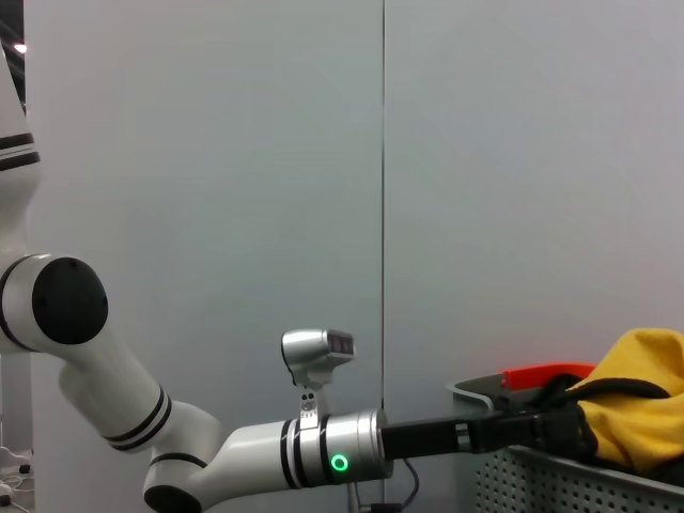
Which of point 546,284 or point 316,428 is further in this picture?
point 546,284

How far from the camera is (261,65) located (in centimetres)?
72.3

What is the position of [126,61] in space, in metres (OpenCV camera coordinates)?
(-0.242, -0.214, 0.710)

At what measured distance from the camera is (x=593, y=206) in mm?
786

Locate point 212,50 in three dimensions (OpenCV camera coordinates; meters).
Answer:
(-0.151, -0.229, 0.717)

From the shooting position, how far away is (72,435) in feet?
2.329

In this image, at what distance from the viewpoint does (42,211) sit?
2.332 feet

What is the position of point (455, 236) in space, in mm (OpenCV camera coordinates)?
(124, -25, 753)

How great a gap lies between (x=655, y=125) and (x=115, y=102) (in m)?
0.634

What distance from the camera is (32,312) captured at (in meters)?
0.415

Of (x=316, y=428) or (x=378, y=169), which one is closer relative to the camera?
(x=316, y=428)

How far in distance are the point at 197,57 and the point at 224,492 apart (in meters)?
0.459

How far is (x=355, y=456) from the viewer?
49.5 centimetres

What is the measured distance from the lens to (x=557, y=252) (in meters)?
0.777

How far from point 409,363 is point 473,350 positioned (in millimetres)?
78

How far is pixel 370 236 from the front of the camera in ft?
2.428

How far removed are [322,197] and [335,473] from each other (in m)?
0.333

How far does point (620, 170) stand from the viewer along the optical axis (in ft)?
2.603

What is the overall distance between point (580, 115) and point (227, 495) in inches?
22.90

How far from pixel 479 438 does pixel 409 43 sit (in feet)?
1.493
